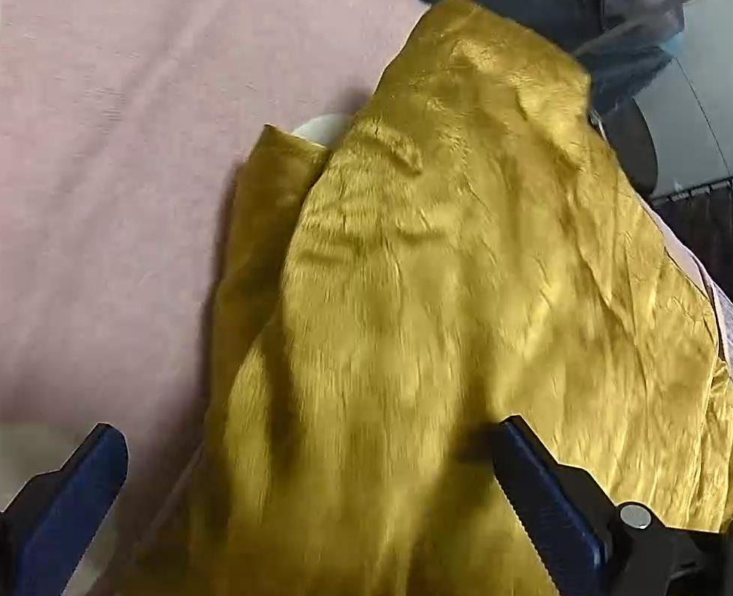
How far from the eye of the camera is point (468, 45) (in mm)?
138

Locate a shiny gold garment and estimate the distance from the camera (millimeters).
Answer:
(447, 327), 122 millimeters

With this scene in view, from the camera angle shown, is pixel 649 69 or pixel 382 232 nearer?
pixel 382 232

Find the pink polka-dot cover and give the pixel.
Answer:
[28, 207]

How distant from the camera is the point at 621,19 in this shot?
0.49m

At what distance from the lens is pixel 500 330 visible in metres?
0.13

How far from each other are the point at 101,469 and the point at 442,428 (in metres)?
0.09

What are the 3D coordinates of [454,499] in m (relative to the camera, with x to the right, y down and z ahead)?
(0.025, 0.054, 0.114)

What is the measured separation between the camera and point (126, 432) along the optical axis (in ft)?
0.43

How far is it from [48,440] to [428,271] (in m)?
0.13

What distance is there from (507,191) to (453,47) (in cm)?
5.3

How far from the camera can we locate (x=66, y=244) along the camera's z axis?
0.13m

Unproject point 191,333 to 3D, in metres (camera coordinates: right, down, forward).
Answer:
(-0.060, 0.013, 0.149)

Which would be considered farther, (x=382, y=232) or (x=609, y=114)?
(x=609, y=114)

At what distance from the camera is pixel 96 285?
0.13m

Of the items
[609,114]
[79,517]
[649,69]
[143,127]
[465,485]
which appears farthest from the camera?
[609,114]

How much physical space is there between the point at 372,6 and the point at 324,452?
237mm

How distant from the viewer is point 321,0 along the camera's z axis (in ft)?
0.68

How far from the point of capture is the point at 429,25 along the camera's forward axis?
146mm
